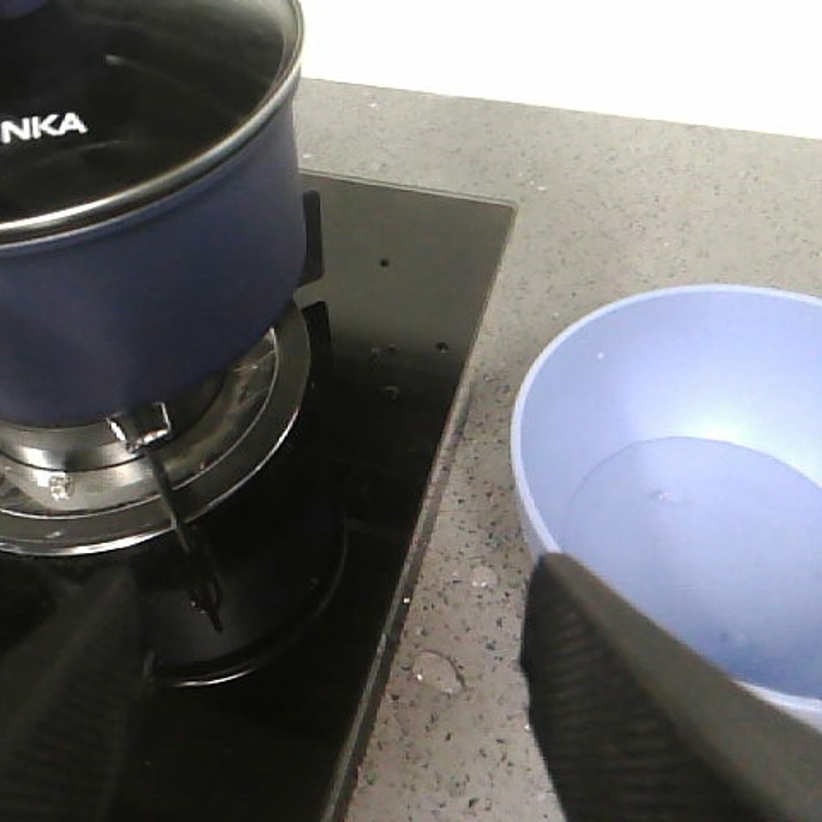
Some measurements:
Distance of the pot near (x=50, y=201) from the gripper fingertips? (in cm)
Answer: I'd put it at 14.0 cm.
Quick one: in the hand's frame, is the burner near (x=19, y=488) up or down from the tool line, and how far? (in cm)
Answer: Move the gripper 7.6 cm down.
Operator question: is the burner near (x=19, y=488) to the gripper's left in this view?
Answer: Yes.
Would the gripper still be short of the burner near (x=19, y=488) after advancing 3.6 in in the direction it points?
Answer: Yes.
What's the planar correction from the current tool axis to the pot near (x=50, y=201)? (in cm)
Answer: It's 7.0 cm left and 4.2 cm up in the gripper's frame.
